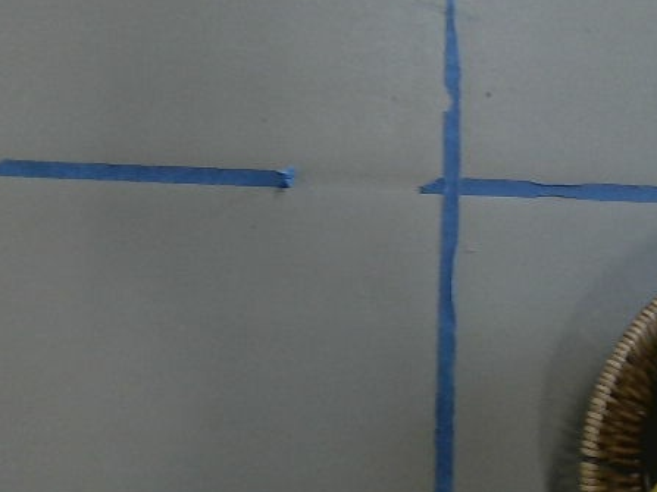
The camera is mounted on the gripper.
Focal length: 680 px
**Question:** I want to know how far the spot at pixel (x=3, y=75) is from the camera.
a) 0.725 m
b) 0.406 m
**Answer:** b)

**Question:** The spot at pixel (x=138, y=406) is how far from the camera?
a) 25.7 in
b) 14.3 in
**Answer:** b)

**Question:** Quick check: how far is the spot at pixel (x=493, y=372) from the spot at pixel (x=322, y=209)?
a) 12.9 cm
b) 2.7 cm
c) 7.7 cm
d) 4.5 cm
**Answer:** a)

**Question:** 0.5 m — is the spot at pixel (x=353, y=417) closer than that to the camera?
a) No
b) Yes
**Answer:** b)

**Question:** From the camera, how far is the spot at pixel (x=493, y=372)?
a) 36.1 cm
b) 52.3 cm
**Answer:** a)

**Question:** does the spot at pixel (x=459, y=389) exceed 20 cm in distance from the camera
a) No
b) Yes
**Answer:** b)

